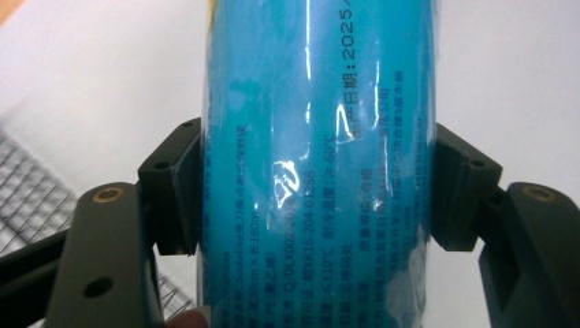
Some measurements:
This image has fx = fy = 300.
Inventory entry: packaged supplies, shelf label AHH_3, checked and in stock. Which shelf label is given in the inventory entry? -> The shelf label is AHH_3.
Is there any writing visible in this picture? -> Yes, there is dark printed writing visible.
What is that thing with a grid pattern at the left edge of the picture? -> A dark mesh or grid-like object
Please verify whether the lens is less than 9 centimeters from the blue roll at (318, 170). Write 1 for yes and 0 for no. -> 1
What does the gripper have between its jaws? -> It is holding a blue plastic package with printed dark text.
